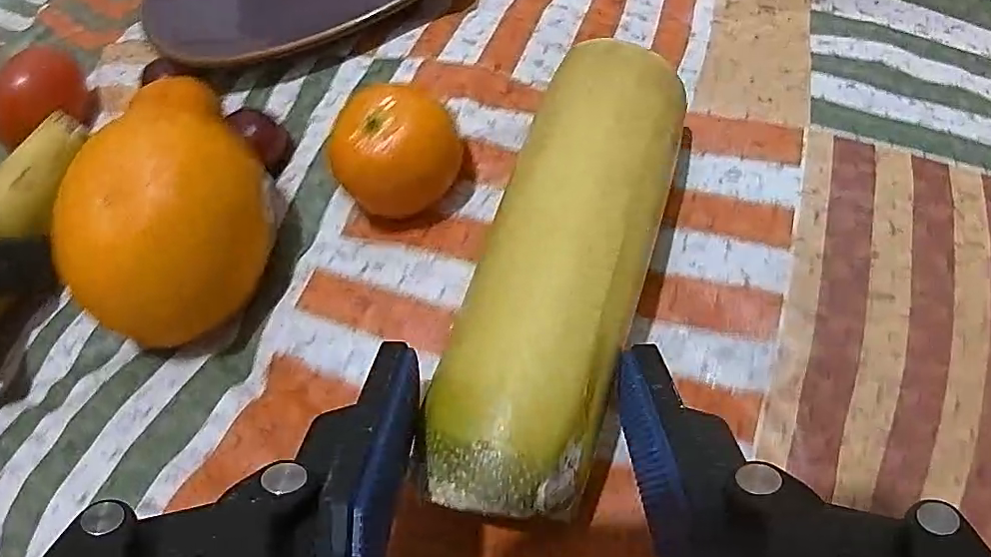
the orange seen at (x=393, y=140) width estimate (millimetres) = 32
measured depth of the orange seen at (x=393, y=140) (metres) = 0.14
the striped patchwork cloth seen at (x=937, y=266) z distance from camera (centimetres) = 13
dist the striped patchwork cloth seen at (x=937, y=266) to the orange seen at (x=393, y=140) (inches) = 5
